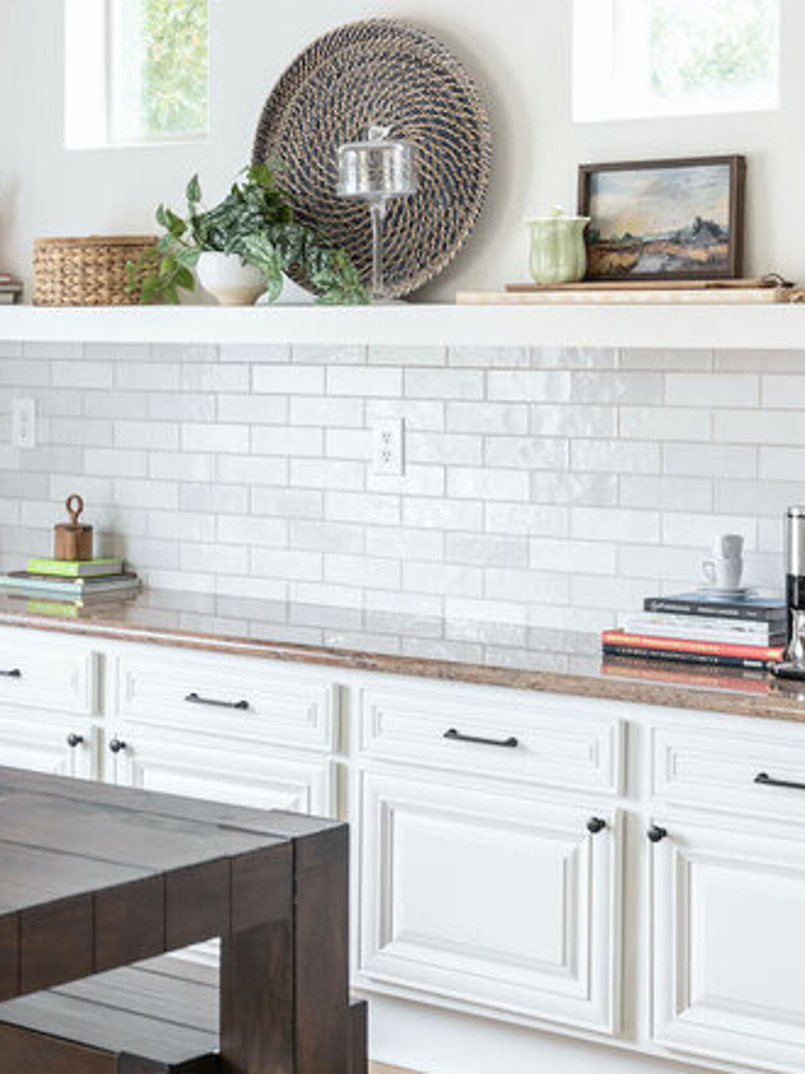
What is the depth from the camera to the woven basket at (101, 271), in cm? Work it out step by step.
Opposite edges: (31, 253), (154, 253)
Actual size parallel to the image plane ≈ 27.4 cm
Apparent size = 154 − 31 = 123 px
Focal length ≈ 2390 px
Depth = focal length × actual size ÷ apparent size = 2390 × 27.4 ÷ 123 = 532.4 cm
